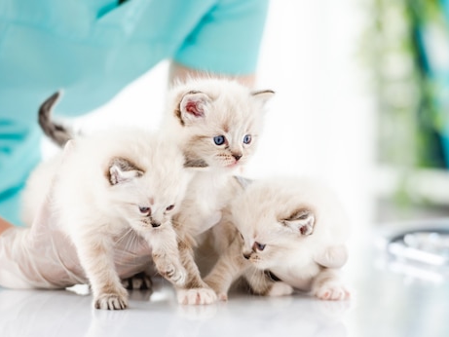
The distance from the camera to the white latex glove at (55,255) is 104 cm.
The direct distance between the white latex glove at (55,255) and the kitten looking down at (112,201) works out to 10 cm.
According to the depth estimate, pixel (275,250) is 102 cm from the camera.
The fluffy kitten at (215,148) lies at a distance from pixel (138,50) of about 32 cm.
